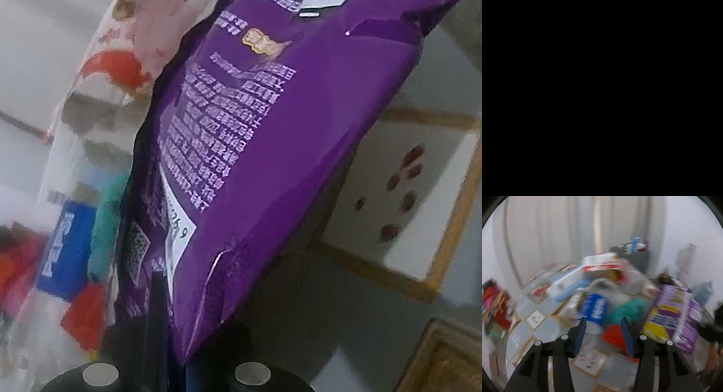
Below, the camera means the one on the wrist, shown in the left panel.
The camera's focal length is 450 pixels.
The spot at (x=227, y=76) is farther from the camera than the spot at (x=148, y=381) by 1.2 inches.
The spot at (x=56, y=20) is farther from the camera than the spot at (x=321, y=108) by 42.7 inches.
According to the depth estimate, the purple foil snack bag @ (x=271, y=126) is 3.6 inches from the camera.
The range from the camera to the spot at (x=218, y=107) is 4.1 inches.
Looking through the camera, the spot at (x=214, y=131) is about 4.0 inches away.
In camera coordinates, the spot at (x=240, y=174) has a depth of 3.6 inches.
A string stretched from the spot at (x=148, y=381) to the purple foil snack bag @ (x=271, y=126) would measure 2.2 inches.
